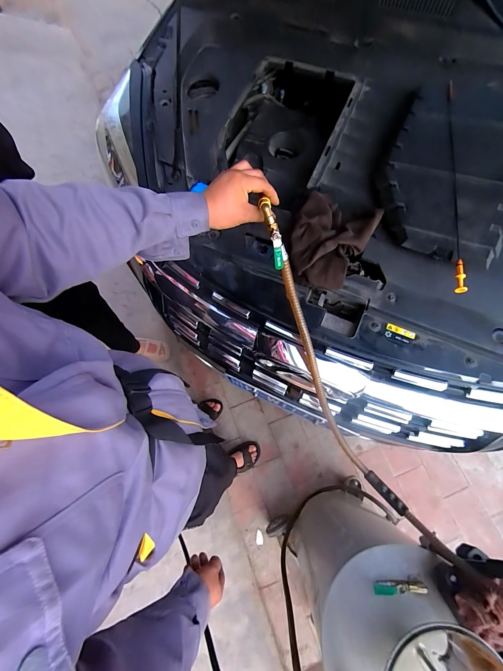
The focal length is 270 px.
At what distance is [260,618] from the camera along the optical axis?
3.526 ft

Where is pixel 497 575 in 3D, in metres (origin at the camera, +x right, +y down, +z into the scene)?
(0.462, 0.451, 0.515)

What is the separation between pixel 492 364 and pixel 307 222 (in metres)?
0.479

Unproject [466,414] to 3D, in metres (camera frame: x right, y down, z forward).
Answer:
(0.496, 0.181, 0.631)

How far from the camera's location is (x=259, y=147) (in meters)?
0.810

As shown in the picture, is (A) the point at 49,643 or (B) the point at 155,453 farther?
(B) the point at 155,453

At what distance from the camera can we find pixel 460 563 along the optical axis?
559 millimetres

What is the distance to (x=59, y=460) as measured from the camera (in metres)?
0.204

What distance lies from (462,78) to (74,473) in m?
1.144

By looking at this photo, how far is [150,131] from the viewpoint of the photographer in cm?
74.4

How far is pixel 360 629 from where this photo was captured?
60.2cm

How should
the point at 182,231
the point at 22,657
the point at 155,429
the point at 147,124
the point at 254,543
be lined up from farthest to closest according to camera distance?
1. the point at 254,543
2. the point at 147,124
3. the point at 182,231
4. the point at 155,429
5. the point at 22,657

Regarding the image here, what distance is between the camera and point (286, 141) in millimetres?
827

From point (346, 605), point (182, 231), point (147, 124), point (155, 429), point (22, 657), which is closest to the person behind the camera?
point (22, 657)

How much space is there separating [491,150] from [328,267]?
47.0cm

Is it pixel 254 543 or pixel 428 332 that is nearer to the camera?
pixel 428 332

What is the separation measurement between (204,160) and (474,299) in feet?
2.420

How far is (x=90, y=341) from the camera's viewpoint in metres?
0.328

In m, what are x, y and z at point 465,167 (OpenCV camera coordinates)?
(0.483, -0.378, 0.619)

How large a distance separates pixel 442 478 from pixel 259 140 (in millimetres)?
1592

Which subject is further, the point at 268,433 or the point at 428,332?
the point at 268,433

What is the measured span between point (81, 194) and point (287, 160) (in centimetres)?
64.4

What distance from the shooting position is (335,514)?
42.57 inches
